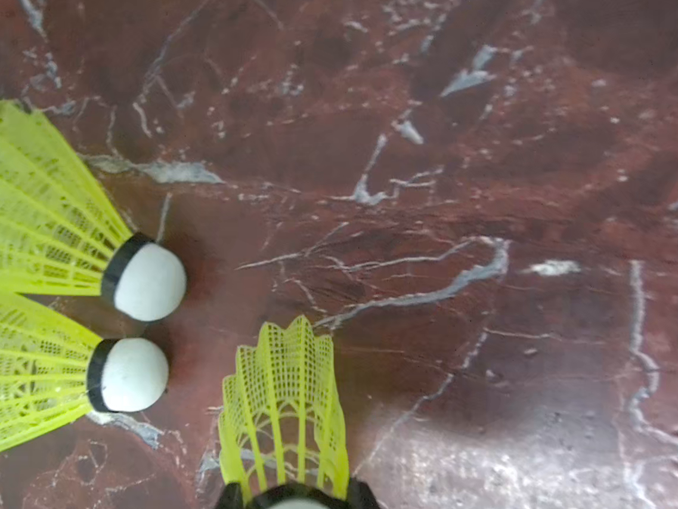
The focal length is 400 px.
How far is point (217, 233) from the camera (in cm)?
15.1
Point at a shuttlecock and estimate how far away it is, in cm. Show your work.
Pixel: (18, 225)
Edges: (35, 293), (65, 141)
Span in pixels = √((65 - 35)² + (293 - 141)²) = 155 px
Actual span ≈ 5.2 cm
Distance from the camera = focal length × actual span / span in pixels = 400 × 5.2 / 155 = 13.4 cm
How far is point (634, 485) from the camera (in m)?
0.112
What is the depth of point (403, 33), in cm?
12.2
